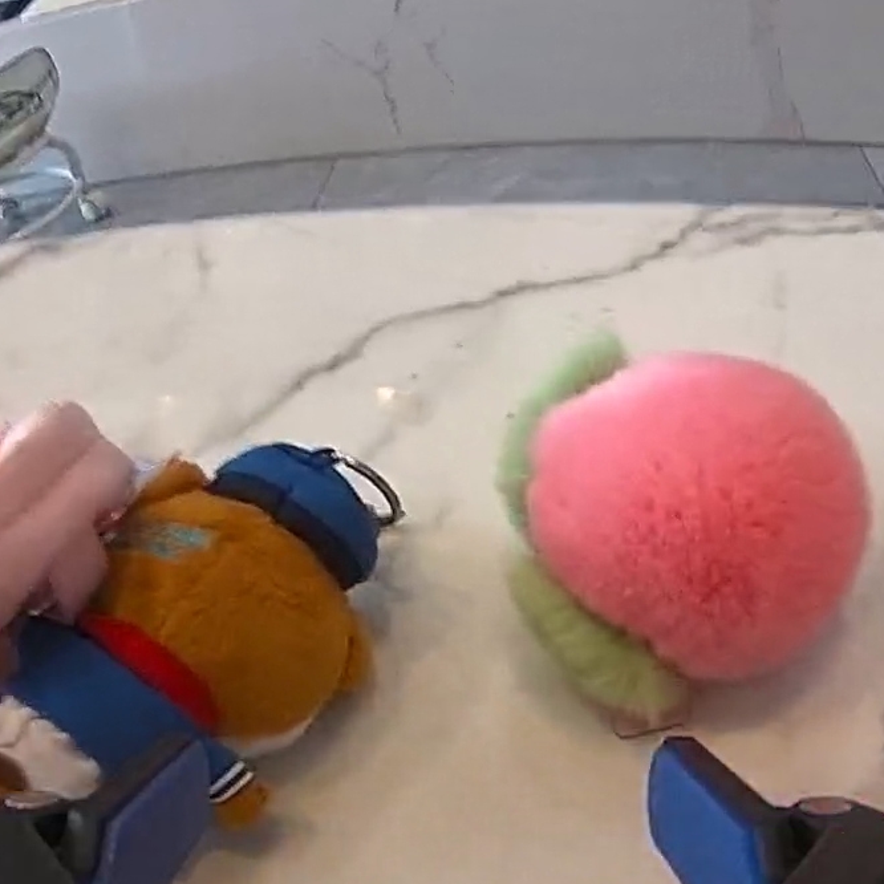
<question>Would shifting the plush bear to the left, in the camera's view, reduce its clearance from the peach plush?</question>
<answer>no</answer>
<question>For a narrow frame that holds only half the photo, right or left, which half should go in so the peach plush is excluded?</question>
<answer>left</answer>
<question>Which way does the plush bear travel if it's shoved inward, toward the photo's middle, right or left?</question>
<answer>right</answer>
